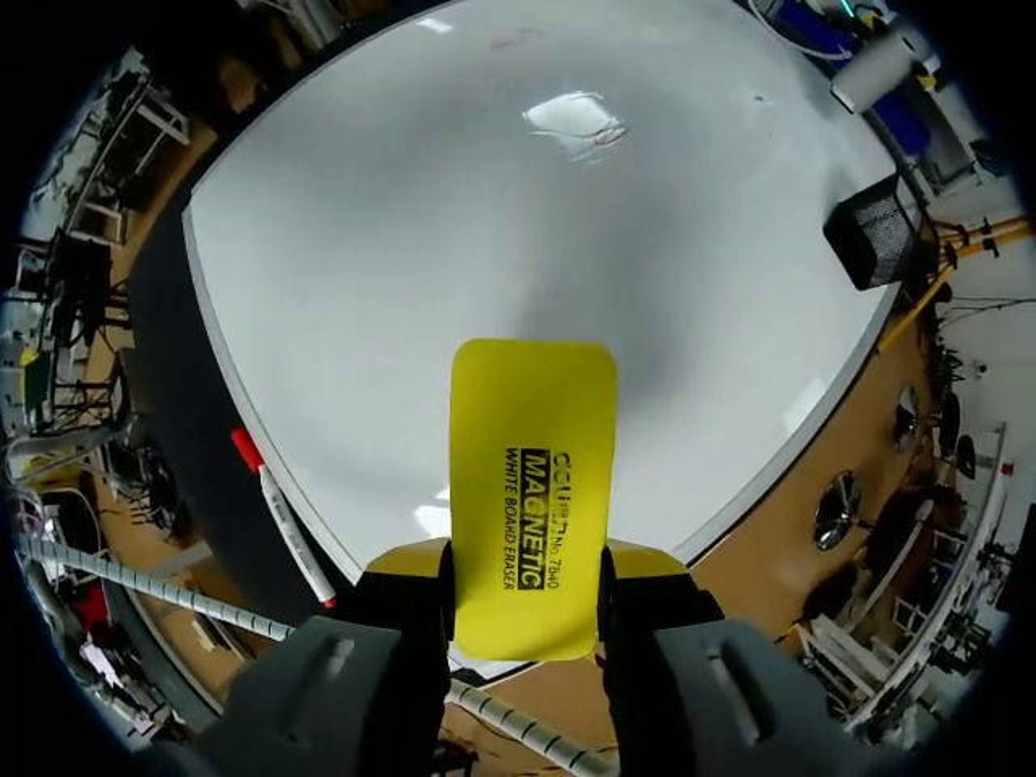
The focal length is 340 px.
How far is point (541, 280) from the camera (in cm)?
19.4
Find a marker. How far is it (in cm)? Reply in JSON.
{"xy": [311, 570], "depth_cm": 19.7}
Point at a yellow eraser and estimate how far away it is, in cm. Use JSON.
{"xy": [530, 403], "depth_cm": 9.1}
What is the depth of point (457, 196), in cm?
19.3
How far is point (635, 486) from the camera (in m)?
0.198
